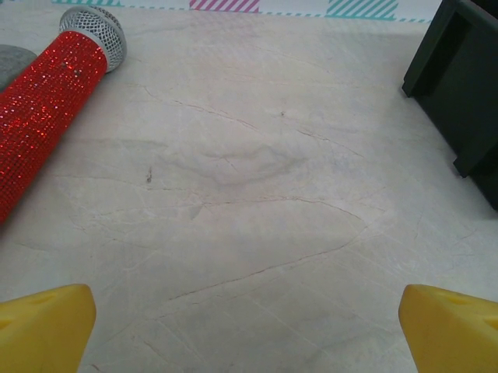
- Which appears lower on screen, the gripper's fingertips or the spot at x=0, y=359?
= the spot at x=0, y=359
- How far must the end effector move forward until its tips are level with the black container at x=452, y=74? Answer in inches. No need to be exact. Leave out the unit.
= 6
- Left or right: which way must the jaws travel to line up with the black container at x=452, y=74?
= right
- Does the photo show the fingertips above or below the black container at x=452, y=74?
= below
